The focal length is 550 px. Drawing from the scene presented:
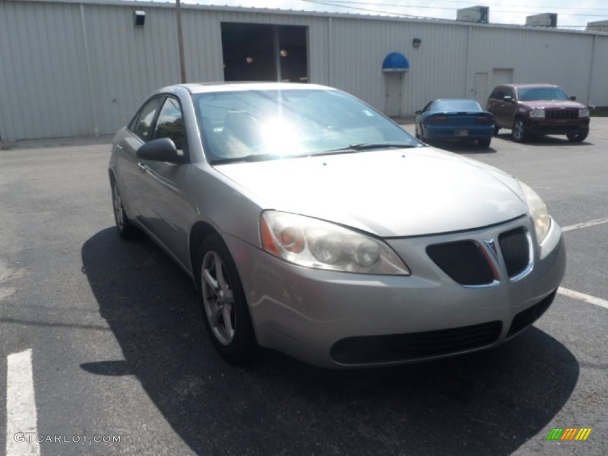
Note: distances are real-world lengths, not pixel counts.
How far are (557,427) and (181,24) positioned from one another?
20.9 m

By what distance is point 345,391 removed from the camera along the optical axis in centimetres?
275

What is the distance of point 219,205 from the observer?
9.68 ft

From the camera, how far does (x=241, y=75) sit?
3678cm

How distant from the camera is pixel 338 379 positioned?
2.86 metres

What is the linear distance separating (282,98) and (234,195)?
1.44 metres

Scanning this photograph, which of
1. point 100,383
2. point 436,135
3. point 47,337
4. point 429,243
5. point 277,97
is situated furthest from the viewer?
point 436,135

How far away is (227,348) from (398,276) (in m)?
1.12

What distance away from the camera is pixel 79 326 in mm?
3596

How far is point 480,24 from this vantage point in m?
28.0

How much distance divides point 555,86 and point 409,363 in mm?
16423

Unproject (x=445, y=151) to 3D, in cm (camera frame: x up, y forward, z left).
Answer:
(56, 405, -104)

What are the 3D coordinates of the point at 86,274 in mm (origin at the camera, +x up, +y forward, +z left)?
(-393, 4621, 1835)

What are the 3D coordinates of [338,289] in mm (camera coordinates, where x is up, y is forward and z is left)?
(-261, 2328, -145)

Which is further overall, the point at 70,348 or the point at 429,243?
the point at 70,348

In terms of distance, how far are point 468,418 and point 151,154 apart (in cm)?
239

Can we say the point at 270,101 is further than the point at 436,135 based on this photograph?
No

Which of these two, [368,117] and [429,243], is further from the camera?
[368,117]

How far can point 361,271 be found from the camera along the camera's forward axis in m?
2.38

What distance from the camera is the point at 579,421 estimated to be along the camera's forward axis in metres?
2.45

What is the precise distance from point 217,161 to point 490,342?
1852 mm

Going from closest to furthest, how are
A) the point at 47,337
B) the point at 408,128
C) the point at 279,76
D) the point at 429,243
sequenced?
the point at 429,243 → the point at 47,337 → the point at 408,128 → the point at 279,76

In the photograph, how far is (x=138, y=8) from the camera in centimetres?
1983
